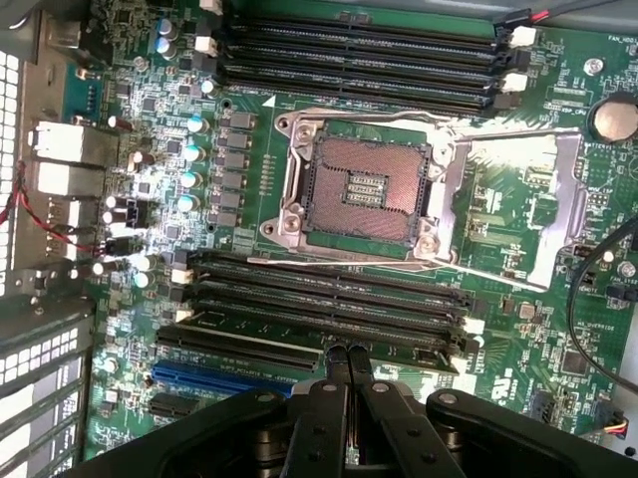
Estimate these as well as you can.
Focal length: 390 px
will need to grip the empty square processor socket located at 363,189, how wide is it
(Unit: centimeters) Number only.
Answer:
6.0
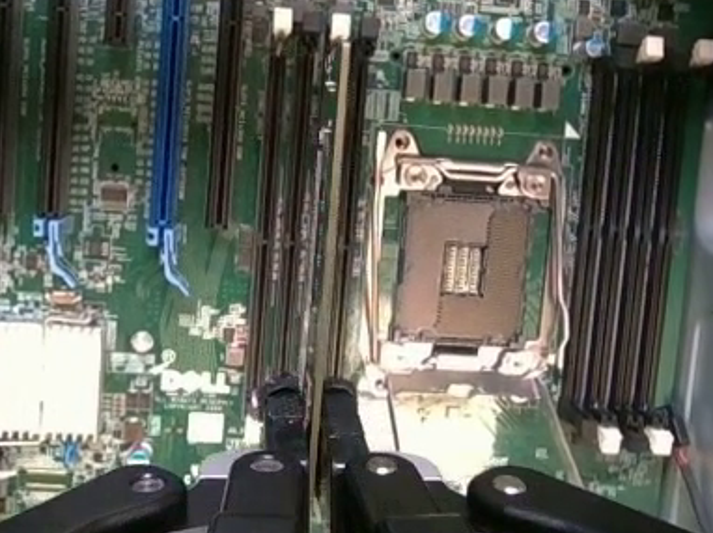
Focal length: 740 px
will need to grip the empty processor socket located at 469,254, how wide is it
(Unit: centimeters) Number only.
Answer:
4.8
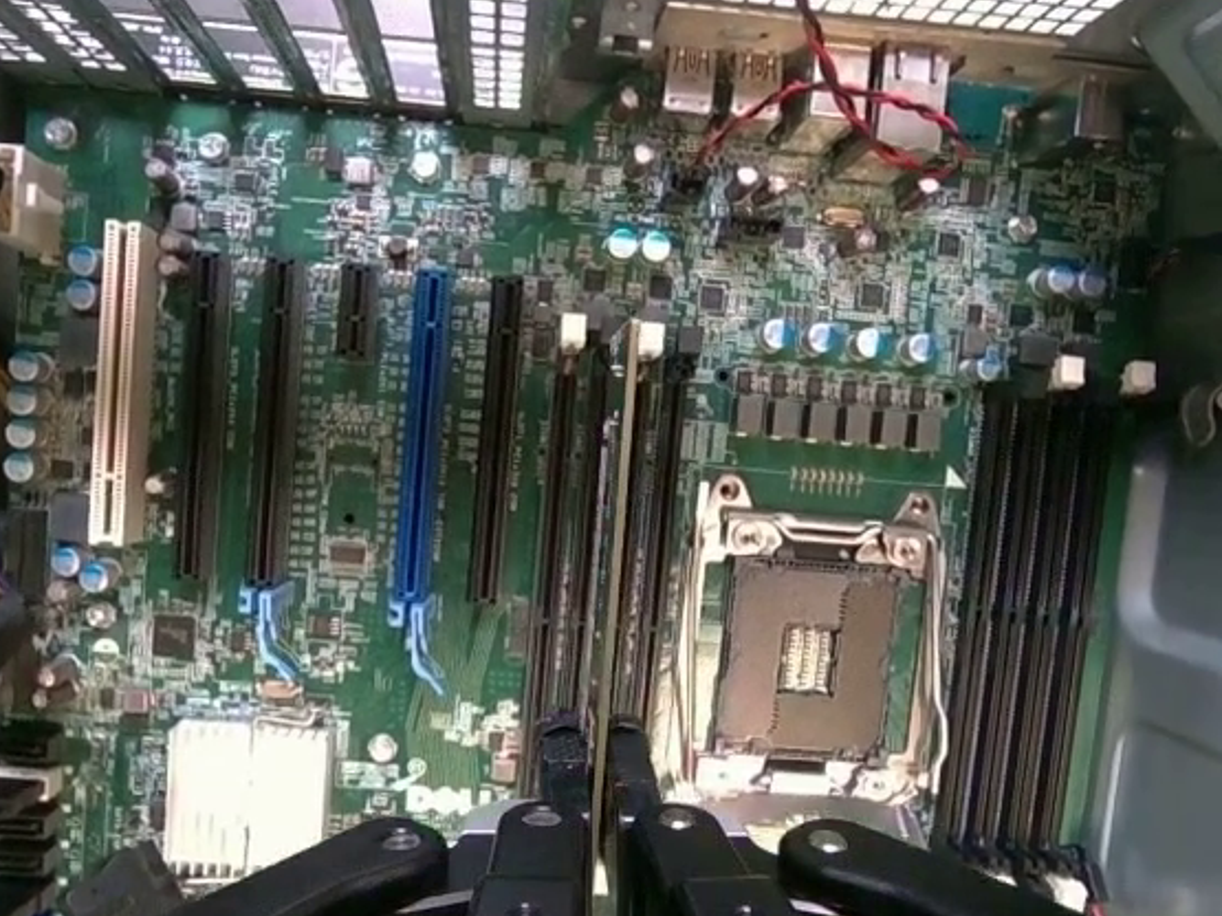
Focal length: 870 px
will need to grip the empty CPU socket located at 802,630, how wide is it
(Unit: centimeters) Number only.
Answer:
4.8
